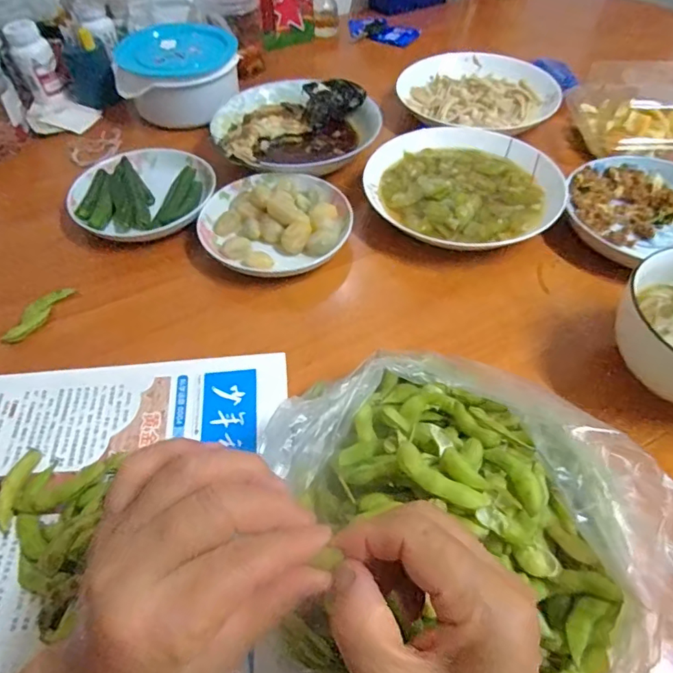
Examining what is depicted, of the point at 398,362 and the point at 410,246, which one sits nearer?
the point at 398,362

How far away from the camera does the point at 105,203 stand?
54.6cm

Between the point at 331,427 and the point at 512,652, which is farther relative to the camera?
the point at 331,427

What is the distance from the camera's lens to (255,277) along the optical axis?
0.499m

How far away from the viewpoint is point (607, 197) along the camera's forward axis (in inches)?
21.99

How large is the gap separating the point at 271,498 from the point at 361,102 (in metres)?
0.567

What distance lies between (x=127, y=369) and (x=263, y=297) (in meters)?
0.140

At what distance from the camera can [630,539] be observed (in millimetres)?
267

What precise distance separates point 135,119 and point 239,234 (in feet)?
1.112

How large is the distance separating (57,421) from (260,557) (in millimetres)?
277

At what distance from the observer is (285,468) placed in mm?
332

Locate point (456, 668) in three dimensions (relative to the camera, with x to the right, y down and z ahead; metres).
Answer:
(0.043, 0.119, 0.174)

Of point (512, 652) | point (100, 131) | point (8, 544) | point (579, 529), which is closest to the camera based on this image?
point (512, 652)

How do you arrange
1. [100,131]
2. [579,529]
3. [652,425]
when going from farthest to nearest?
1. [100,131]
2. [652,425]
3. [579,529]

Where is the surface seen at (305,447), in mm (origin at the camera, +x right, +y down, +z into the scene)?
(-22, 76, 338)

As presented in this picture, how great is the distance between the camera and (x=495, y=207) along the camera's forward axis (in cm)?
53.7

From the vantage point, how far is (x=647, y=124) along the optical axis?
1.972 ft

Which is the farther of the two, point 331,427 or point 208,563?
point 331,427

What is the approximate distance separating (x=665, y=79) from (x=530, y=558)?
2.227 ft

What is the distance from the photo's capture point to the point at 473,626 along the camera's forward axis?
173 mm

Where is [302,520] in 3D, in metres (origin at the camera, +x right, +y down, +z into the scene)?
(-0.015, 0.081, 0.215)

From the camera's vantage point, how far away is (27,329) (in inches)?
17.83

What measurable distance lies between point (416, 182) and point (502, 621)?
0.476m
